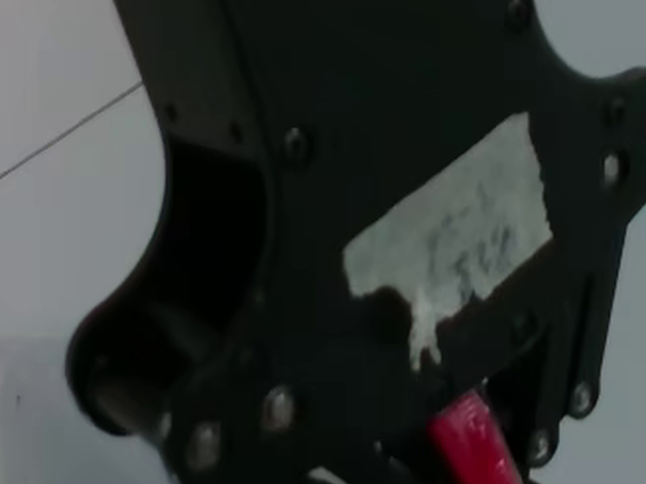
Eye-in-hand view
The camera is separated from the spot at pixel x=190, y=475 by 13 centimeters.
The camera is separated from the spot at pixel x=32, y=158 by 53 centimeters.
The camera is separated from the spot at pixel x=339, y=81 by 12 centimeters.
